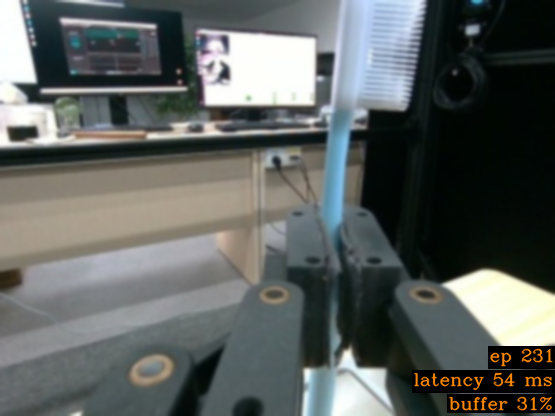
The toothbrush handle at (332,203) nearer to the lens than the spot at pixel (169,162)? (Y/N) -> Y
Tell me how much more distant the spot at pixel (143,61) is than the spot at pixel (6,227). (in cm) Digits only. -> 43
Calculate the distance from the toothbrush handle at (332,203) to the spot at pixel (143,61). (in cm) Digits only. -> 187
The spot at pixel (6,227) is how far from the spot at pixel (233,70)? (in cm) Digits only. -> 113
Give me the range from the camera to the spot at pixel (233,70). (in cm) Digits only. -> 181
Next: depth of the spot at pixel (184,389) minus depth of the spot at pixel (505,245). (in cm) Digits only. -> -118
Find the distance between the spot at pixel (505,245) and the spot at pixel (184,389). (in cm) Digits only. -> 142
